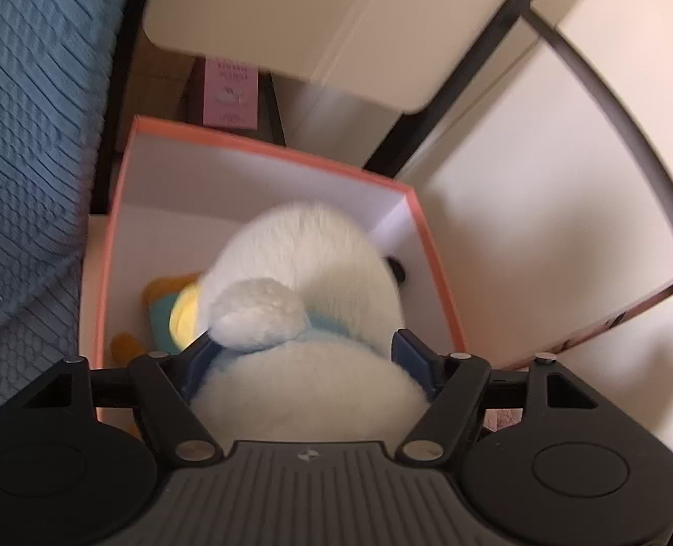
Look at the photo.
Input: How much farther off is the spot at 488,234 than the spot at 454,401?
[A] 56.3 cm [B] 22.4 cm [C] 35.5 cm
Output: [C]
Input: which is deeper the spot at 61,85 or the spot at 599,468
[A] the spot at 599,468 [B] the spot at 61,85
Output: [B]
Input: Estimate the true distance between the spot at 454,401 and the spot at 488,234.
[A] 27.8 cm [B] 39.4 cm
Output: [B]
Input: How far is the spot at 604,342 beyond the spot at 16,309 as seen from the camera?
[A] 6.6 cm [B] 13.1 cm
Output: [A]
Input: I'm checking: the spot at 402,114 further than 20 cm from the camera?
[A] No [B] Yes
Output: [B]
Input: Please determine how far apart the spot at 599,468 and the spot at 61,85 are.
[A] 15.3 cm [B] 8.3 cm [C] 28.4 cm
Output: [C]
